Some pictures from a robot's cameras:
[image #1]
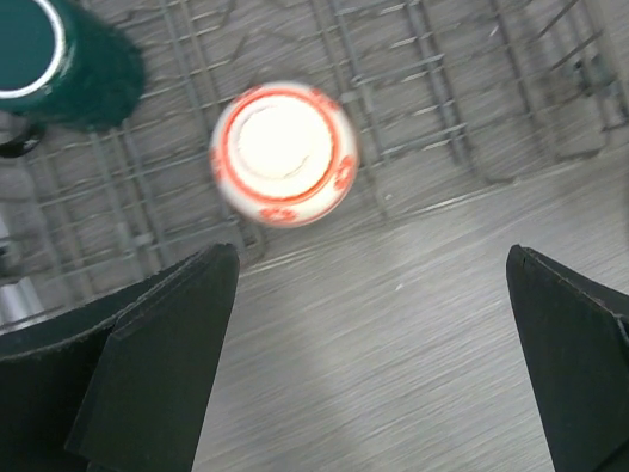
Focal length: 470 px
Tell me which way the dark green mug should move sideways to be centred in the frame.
right
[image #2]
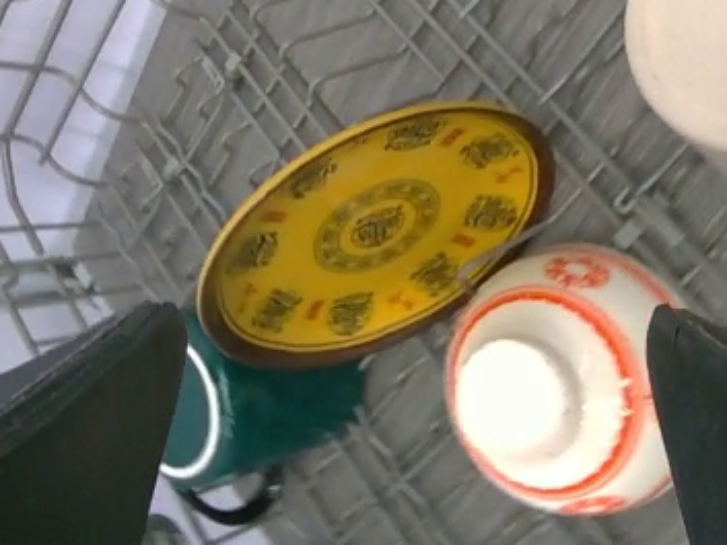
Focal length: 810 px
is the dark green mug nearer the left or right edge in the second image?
left
